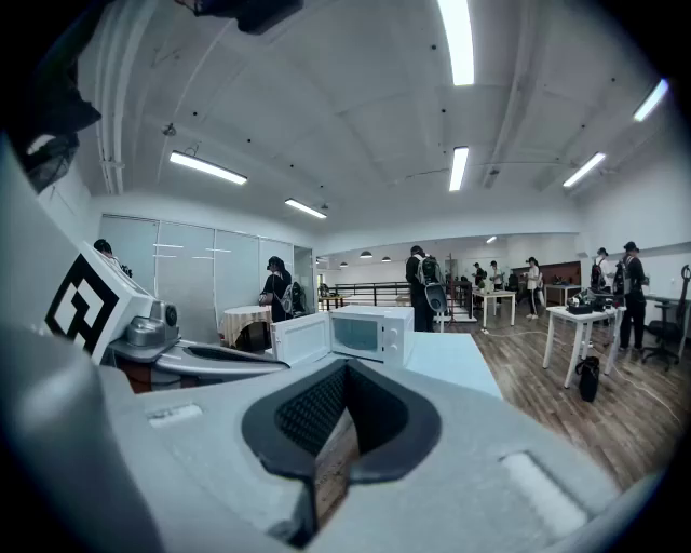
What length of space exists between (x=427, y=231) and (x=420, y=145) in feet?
6.455

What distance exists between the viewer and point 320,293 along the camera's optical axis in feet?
14.942

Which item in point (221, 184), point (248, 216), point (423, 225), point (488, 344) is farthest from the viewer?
point (423, 225)

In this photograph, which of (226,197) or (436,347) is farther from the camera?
(226,197)

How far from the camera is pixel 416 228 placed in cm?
378.5

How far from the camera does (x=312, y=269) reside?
15.708 feet

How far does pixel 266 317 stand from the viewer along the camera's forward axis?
2.434 metres

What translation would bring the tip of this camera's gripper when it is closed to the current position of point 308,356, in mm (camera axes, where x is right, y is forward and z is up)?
(-201, 646, -347)

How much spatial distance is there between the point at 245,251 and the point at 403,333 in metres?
3.574

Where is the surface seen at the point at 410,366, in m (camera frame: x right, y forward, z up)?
(0.289, 0.687, -0.424)

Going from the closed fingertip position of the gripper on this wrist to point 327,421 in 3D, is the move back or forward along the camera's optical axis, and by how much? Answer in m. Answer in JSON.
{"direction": "back", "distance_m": 0.030}

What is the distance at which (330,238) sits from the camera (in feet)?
15.796

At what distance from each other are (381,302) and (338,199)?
3232 mm

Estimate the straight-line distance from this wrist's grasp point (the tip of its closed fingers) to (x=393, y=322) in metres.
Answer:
0.623

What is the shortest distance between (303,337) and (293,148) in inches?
122.27

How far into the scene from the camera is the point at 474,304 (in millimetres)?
3857

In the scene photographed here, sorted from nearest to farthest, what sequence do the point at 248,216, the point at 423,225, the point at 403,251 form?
the point at 248,216, the point at 423,225, the point at 403,251

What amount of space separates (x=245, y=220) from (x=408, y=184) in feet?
12.748

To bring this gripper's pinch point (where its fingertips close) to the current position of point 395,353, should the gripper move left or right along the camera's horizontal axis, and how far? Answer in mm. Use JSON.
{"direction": "right", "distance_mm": 207}

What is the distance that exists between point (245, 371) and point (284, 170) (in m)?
3.813

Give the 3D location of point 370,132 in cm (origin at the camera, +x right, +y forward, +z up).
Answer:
(34.1, 210.3, 234.8)

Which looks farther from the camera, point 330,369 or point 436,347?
point 436,347

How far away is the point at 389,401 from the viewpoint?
0.063 meters

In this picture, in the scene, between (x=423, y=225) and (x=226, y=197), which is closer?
(x=226, y=197)

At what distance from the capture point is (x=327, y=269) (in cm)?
558.4

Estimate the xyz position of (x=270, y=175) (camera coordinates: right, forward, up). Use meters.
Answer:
(-1.664, 2.882, 2.135)

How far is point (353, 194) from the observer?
13.450ft
